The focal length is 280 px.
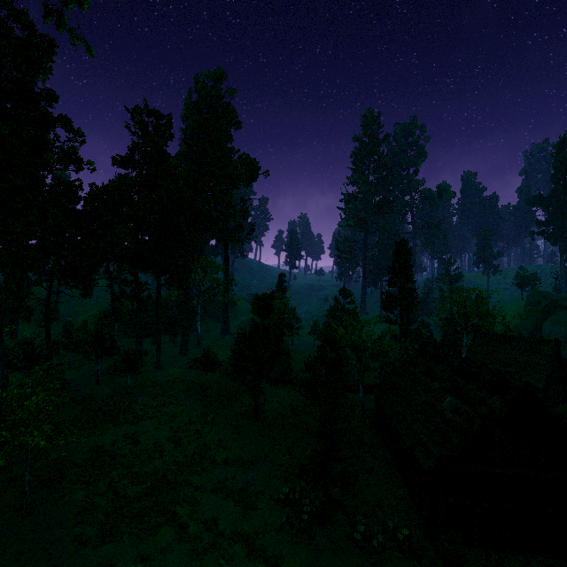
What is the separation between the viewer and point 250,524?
1468cm

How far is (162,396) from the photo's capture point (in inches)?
1179

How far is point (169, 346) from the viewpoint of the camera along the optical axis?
1988 inches

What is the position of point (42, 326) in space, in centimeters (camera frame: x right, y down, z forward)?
(-4226, 752, 4962)

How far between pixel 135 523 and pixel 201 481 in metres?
4.14

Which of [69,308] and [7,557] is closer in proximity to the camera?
[7,557]

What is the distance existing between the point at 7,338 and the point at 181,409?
38.6m

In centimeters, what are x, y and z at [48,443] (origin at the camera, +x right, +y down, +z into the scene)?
(-1146, 779, 1381)

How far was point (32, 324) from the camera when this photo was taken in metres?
55.4

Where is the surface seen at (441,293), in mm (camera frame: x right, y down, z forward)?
(23881, 1539, 42812)

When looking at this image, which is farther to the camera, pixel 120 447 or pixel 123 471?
pixel 120 447

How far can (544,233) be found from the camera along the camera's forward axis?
7569 cm

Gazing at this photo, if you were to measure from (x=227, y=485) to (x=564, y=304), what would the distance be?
73.4 meters

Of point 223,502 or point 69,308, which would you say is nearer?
point 223,502

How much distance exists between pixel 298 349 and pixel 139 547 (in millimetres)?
44557

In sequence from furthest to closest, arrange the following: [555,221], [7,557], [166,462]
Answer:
1. [555,221]
2. [166,462]
3. [7,557]

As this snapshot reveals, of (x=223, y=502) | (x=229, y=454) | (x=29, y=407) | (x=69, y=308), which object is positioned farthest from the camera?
(x=69, y=308)

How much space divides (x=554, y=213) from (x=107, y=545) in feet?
345

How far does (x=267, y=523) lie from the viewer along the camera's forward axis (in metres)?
14.9

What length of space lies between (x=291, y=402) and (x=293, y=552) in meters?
18.4

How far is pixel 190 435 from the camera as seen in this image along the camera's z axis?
21.7 metres

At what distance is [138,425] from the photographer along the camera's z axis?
23.1 metres

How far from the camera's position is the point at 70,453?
1856 centimetres
